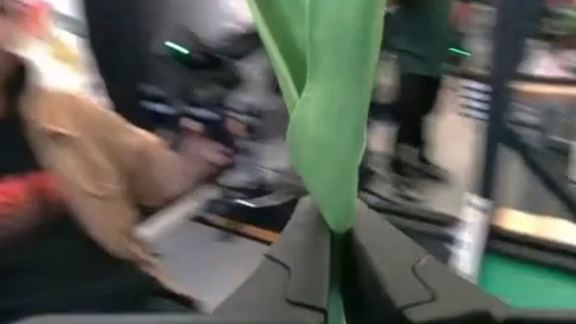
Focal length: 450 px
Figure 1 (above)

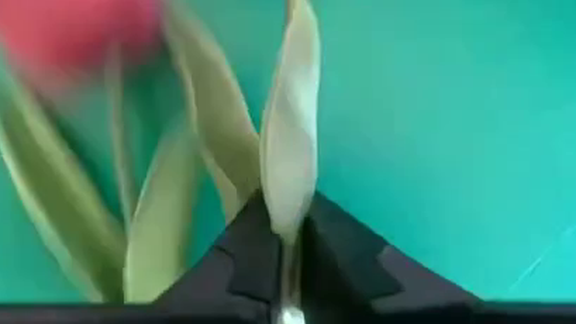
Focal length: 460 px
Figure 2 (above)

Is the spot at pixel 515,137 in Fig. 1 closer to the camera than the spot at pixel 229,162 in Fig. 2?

No

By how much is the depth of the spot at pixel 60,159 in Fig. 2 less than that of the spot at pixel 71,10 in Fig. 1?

1.826 m

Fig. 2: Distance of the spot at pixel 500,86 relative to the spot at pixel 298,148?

0.071 m

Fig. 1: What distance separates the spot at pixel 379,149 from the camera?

3.011 m

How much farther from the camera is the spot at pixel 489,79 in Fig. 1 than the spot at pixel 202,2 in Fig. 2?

0.590 m

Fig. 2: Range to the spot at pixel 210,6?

0.119 m

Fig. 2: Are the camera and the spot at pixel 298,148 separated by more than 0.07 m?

Yes

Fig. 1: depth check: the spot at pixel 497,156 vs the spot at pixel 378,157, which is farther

The spot at pixel 378,157

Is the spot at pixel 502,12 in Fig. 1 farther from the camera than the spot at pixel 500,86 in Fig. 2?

Yes

